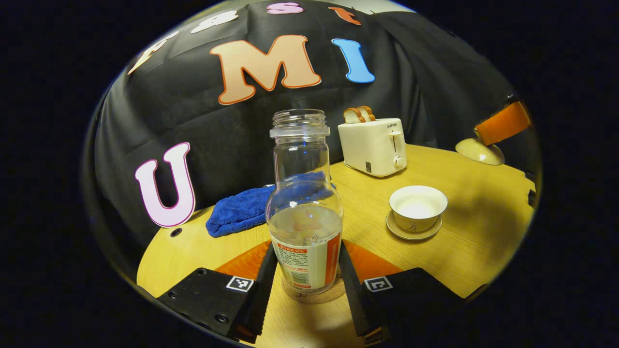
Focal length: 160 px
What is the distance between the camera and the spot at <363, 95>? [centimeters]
51.5
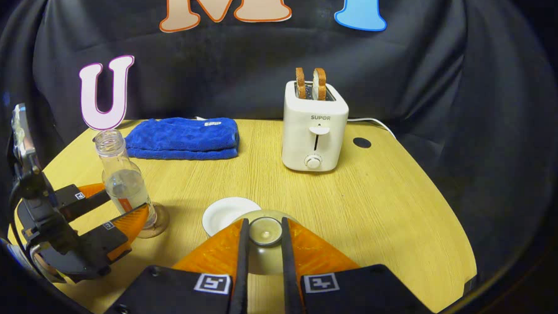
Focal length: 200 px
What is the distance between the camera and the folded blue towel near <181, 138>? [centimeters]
48.1
